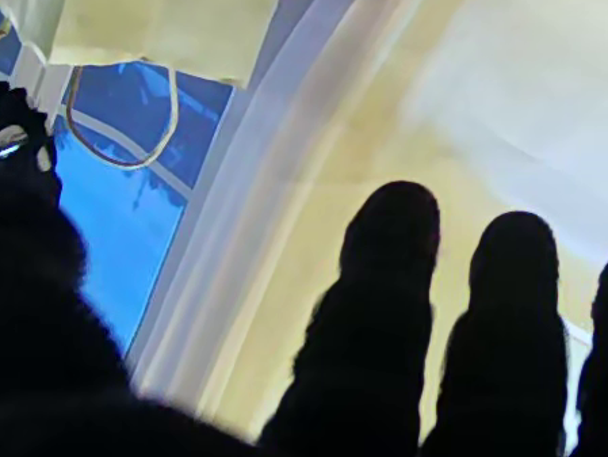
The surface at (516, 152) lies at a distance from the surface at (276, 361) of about 309 millimetres.
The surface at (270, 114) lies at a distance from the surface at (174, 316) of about 230 millimetres.
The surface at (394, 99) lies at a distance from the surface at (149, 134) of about 268 millimetres.
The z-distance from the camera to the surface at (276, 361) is 751 millimetres.
